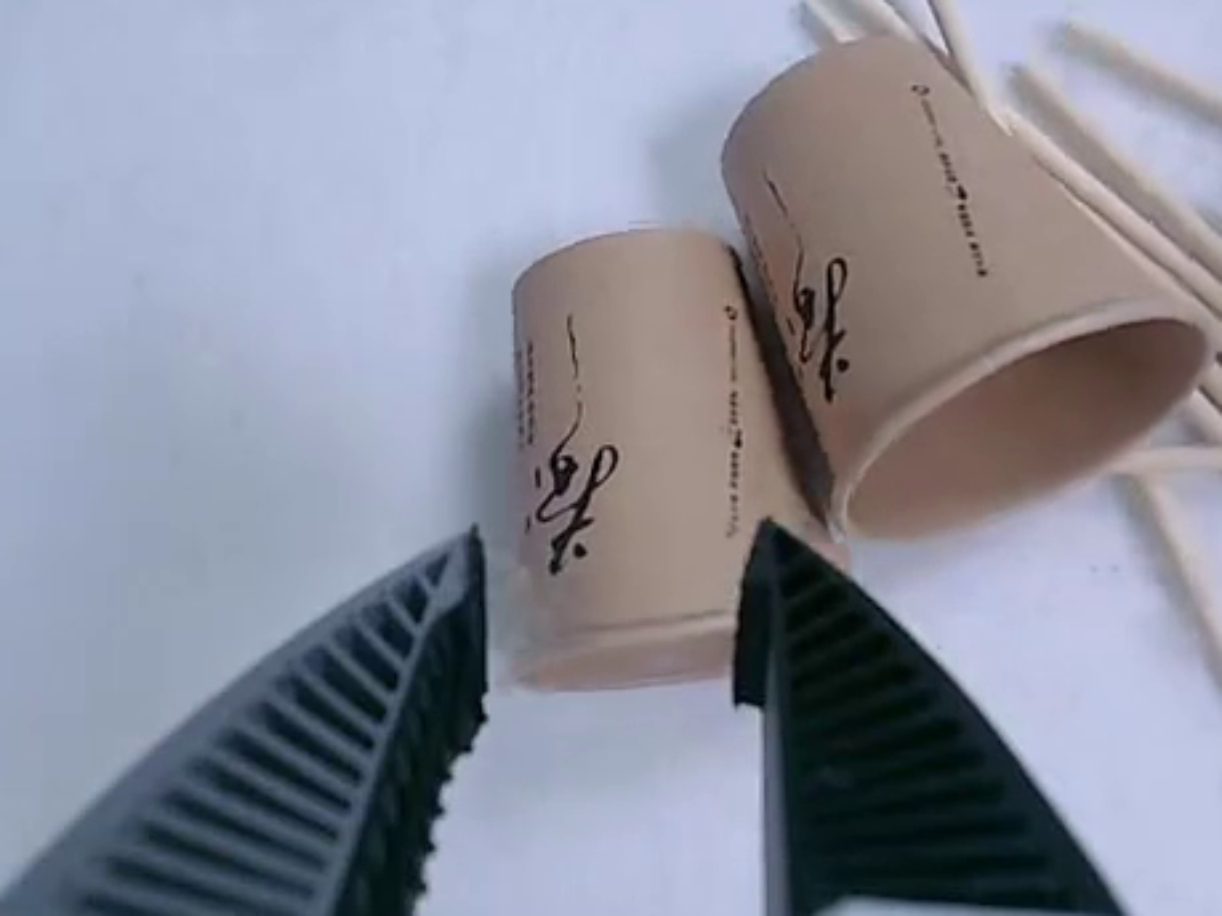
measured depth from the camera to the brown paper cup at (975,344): 190 mm
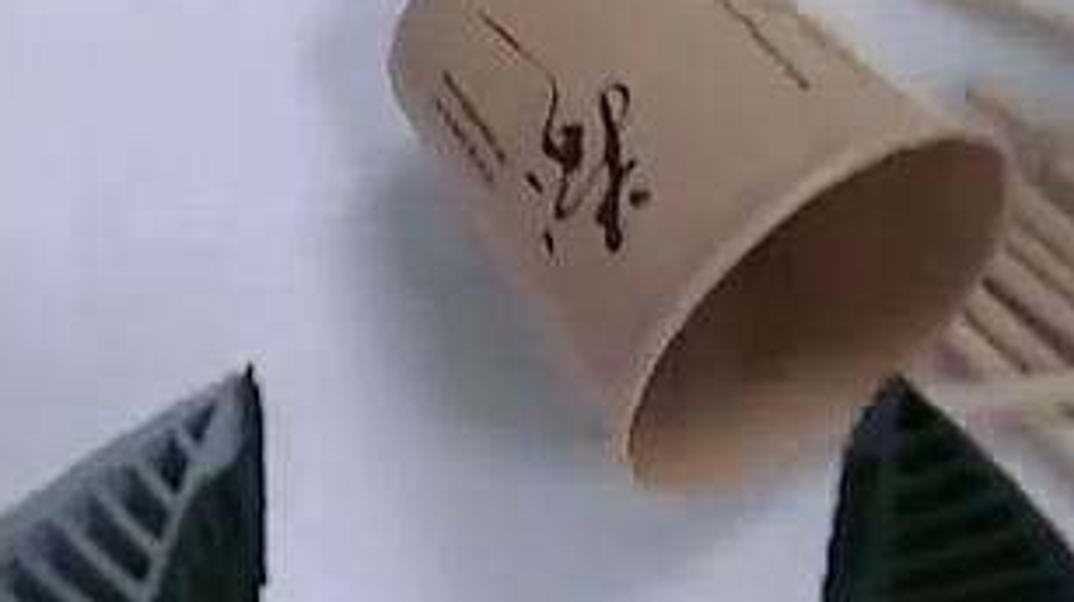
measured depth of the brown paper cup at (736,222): 200 mm
